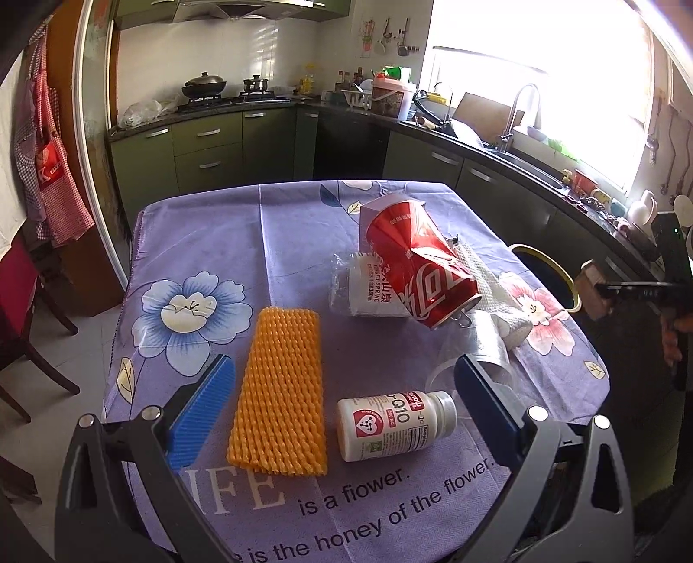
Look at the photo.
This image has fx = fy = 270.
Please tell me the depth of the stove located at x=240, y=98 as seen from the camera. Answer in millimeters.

1479mm

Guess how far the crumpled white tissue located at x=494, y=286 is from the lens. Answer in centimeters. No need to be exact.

28cm

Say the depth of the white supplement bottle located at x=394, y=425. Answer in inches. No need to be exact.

6in

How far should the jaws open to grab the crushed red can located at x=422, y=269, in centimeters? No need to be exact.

6cm

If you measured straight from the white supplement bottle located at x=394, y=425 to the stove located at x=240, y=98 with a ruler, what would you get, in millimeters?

2098mm

